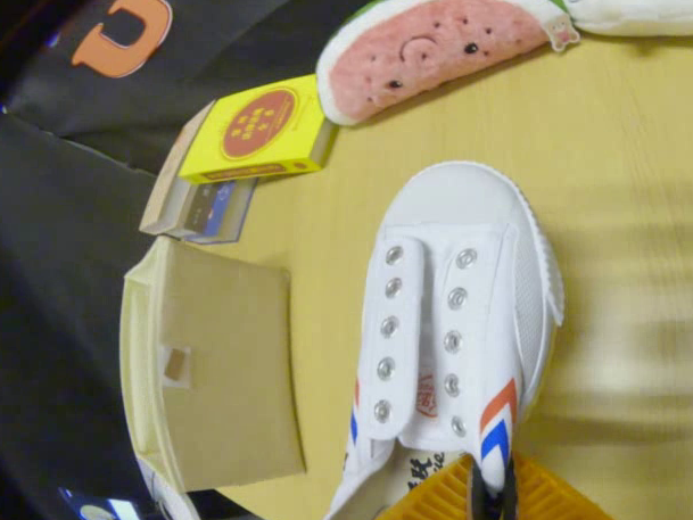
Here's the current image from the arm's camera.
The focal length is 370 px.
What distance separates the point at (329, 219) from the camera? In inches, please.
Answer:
around 16.5 in
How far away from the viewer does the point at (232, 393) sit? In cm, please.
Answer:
around 33.2 cm
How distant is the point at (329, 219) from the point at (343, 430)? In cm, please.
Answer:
around 25.4 cm
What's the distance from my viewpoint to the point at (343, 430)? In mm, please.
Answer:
around 316 mm
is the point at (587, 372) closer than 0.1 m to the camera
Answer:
no
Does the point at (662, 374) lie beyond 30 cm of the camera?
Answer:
no
